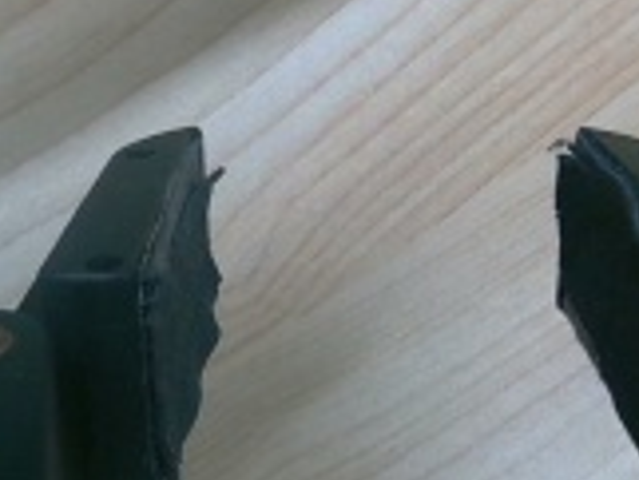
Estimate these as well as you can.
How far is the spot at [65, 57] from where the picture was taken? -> Depth: 152 mm.
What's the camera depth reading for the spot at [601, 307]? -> I'd estimate 102 mm.
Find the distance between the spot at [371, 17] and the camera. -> I'd estimate 163 mm.
